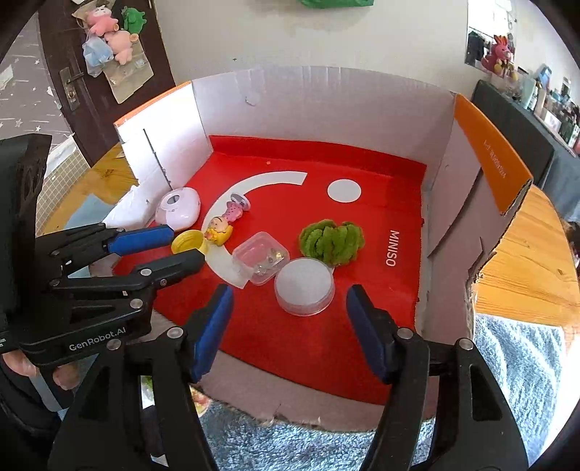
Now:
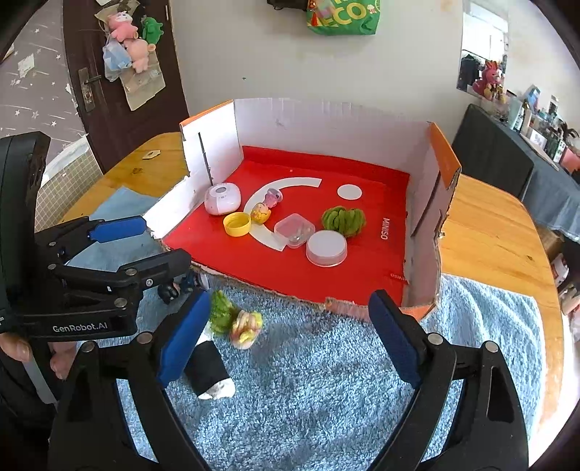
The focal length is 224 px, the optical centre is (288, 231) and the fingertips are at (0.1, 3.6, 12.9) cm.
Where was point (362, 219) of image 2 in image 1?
[358, 239]
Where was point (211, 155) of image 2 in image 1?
[165, 154]
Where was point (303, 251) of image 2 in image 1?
[272, 289]
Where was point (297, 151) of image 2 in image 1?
[277, 138]
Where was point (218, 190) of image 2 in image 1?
[169, 200]
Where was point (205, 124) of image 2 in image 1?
[153, 116]
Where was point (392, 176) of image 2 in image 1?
[402, 167]
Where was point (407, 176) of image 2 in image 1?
[423, 167]
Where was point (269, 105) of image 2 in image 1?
[233, 80]
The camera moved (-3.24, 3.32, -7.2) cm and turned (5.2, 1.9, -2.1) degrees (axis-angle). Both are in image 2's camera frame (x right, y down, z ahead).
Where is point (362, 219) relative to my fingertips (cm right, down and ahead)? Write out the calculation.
Match in image 1: (358, 239)
Lens distortion: small
Corrected for the turn = (358, 239) rotated by (-5.2, -1.9, 2.1) degrees = (350, 262)
Disparity in y = 262 - 219 = 43 px
Pixels from centre = 262 - 231 = 31 px
Depth = (focal length * move down - pixels from centre * move ahead) / disparity = (224 * 3.32 - 31 * (-7.2)) / 43 = (743.68 - (-223.2)) / 43 = 966.88 / 43 = 22.5 cm
Right of the camera ~ 7.8 cm
Down from the camera ~ -1.3 cm
Offset = (right, down, depth) - fingertips = (7.8, -1.3, 22.5) - (0.1, 3.6, 12.9) = (7.7, -4.9, 9.6) cm
Between the fingers? no
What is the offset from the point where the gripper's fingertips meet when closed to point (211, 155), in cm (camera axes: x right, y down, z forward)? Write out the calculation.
Match in image 1: (165, 154)
Lens distortion: too large to triangulate
Estimated depth ~ 27.9 cm
Right of the camera ~ -10.5 cm
Down from the camera ~ -10.3 cm
Offset = (right, down, depth) - fingertips = (-10.5, -10.3, 27.9) - (0.1, 3.6, 12.9) = (-10.6, -13.9, 15.0) cm
Between the fingers? no
